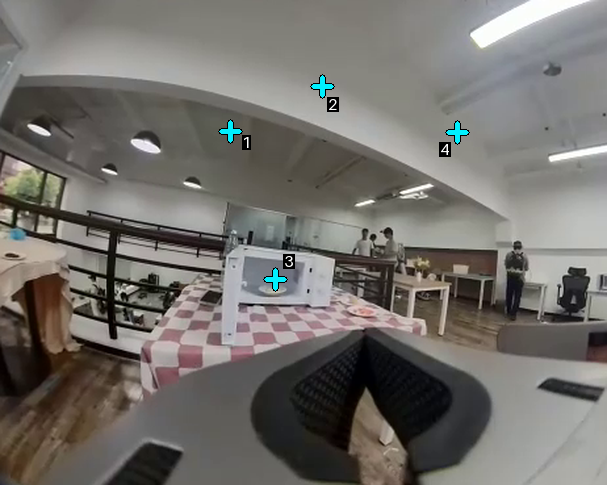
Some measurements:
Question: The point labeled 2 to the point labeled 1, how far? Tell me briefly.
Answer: About 9.1 ft.

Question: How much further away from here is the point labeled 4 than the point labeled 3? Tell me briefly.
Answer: Around 4.1 ft deeper.

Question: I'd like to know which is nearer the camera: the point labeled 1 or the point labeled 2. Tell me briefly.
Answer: The point labeled 2, it seems.

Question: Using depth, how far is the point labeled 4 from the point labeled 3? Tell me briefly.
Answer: My estimate is 11.4 ft.

